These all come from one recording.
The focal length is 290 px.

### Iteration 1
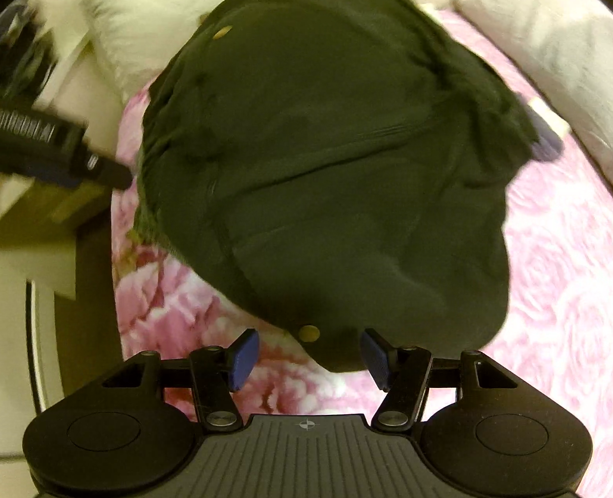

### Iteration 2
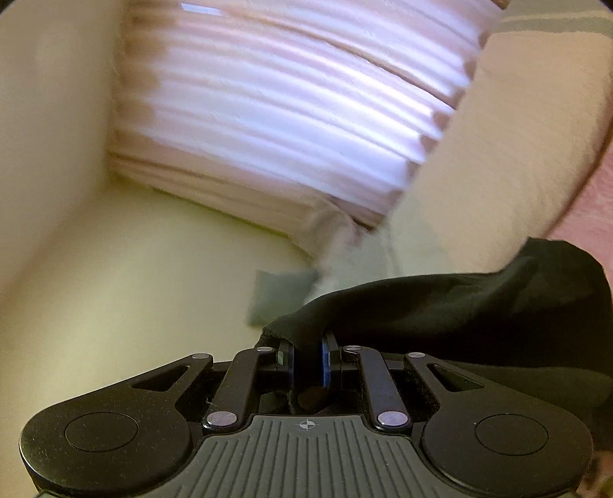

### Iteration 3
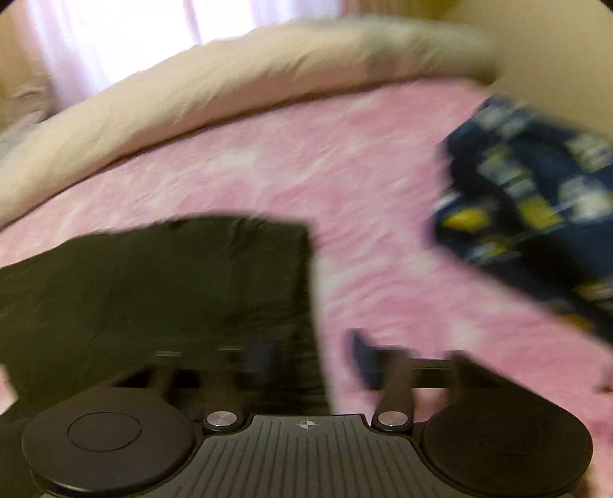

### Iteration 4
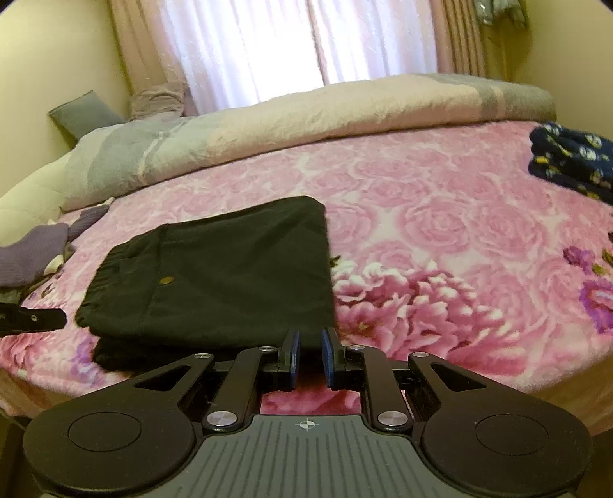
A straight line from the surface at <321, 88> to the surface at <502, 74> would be 150 centimetres long.
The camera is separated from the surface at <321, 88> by 119 centimetres.
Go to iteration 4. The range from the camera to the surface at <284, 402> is 21 centimetres.
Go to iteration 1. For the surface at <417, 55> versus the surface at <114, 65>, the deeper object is the surface at <114, 65>.
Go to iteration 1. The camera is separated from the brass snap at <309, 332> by 21 centimetres.
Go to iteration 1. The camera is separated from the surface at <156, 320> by 27 centimetres.
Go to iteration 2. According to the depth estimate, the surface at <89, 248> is 157 centimetres from the camera.
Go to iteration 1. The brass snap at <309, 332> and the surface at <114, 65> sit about 72 centimetres from each other.
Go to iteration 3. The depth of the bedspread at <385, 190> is 29 centimetres.
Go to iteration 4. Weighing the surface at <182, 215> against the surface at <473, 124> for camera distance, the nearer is the surface at <182, 215>.
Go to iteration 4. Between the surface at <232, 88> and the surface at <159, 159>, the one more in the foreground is the surface at <159, 159>.
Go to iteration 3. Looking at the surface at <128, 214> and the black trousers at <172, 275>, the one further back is the surface at <128, 214>.
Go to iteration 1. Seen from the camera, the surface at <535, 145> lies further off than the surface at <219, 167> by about 11 centimetres.
